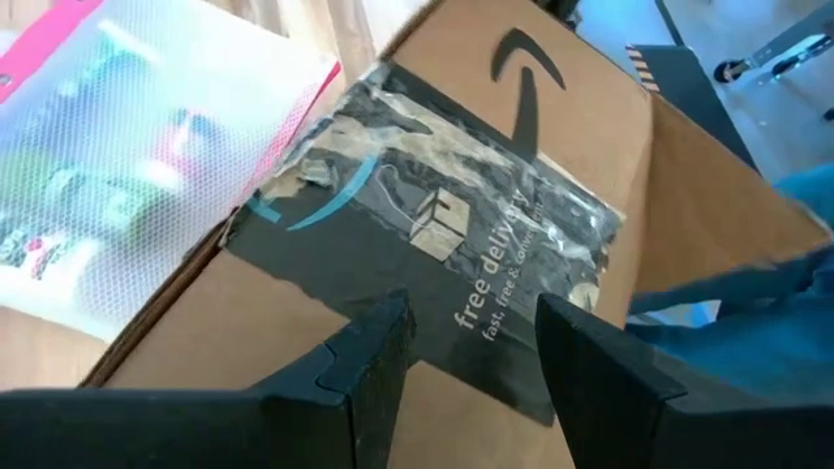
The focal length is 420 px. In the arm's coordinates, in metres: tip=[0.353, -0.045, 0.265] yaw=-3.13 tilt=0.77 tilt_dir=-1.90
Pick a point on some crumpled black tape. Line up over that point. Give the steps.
Crumpled black tape: at (443, 261)
Where the gripper would land: (449, 317)
Gap right in the picture ≈ -0.002 m
Gap up in the picture ≈ 0.016 m
Picture right, in the arm's axes = (cos(yaw), sin(yaw)) = (cos(-3.13), sin(-3.13)) = (-1.000, -0.012)
Picture up, in the arm's axes = (-sin(yaw), cos(yaw)) = (0.012, -1.000)
Move = gap right × picture right + gap up × picture up = -0.002 × (-1.000, -0.012) + 0.016 × (0.012, -1.000) = (0.002, -0.016) m
Goal = tip + move = (0.353, -0.045) + (0.002, -0.016) = (0.355, -0.061) m
Length of the move = √(0.002² + (-0.016)²) = 0.016 m
Lined up before the move (within 0.02 m)? 0.016 < 0.02, so yes
